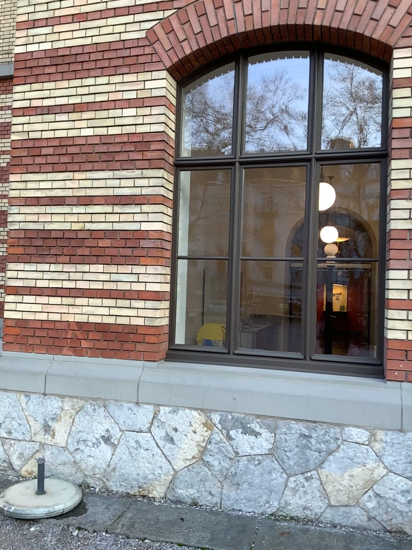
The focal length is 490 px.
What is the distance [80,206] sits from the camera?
411 cm

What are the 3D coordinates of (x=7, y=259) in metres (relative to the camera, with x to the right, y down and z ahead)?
(-1.75, -0.13, 4.29)

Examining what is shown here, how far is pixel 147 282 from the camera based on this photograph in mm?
3920

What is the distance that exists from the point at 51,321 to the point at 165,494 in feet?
5.52

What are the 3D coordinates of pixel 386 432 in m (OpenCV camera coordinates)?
(1.22, 1.06, 3.30)

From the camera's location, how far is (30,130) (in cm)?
427

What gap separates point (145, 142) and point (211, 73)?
0.85 m

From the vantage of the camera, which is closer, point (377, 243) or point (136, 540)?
point (136, 540)

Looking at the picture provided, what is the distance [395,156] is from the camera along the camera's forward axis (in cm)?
343

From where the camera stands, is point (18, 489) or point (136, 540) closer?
point (136, 540)

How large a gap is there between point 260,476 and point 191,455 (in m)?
0.53

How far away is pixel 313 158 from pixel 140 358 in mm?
2092

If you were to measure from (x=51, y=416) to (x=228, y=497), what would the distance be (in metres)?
1.57

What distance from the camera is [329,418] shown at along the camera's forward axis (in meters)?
3.42

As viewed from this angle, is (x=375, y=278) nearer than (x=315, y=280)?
Yes

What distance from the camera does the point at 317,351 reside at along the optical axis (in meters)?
3.79

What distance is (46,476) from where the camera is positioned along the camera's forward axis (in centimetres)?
384

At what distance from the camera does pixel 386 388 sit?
11.0 ft

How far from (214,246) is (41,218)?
154cm

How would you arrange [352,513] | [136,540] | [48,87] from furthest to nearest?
[48,87] > [352,513] > [136,540]

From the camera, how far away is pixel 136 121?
399cm

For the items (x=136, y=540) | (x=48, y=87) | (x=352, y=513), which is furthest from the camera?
(x=48, y=87)

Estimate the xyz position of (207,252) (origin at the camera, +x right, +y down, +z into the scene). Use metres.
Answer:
(0.01, -0.20, 4.45)
